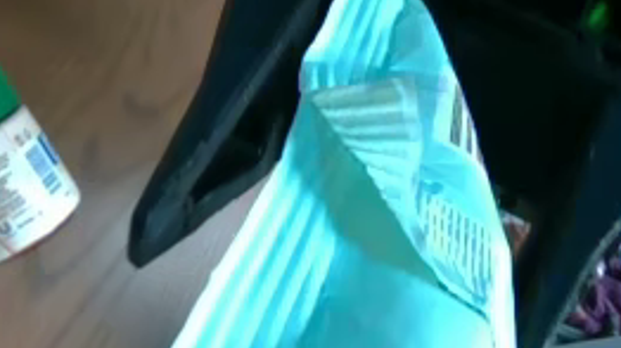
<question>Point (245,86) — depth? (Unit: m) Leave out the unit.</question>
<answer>0.164</answer>
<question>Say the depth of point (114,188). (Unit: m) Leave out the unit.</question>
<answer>0.549</answer>
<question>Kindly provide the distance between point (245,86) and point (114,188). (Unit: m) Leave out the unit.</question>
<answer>0.404</answer>
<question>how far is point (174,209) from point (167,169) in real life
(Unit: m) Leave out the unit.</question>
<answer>0.008</answer>
